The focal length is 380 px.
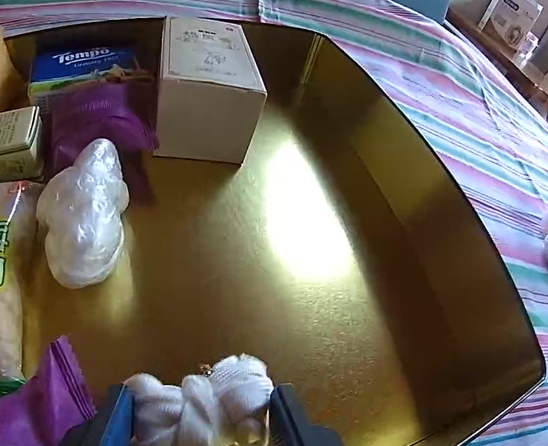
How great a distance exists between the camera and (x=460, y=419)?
15.9 centimetres

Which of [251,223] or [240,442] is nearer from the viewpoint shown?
[240,442]

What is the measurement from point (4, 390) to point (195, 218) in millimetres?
121

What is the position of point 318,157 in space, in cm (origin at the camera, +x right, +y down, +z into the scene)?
(3.1, -4.4, 25.2)

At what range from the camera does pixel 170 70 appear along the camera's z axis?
0.169 m

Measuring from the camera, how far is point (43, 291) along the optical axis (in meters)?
0.140

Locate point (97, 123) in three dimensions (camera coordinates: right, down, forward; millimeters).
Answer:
(-81, -50, 163)

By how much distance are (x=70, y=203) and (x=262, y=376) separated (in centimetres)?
9.5

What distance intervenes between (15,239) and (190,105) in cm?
10.2

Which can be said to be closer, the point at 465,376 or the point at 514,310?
the point at 514,310

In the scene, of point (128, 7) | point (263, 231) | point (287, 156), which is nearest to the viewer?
point (263, 231)

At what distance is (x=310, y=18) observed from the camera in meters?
0.432

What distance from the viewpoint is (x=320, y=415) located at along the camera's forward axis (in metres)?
0.146

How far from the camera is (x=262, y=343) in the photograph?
6.26 inches

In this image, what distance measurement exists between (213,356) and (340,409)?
61 mm

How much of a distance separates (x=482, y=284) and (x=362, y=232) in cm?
7.7

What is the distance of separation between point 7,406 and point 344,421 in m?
0.133

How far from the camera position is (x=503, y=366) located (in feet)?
0.516

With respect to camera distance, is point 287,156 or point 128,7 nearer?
point 287,156

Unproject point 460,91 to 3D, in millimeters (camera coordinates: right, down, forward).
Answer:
(269, -193, 474)

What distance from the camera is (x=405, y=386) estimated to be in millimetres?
168

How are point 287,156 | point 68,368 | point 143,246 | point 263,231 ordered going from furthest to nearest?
point 287,156, point 263,231, point 143,246, point 68,368

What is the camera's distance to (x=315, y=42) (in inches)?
10.86
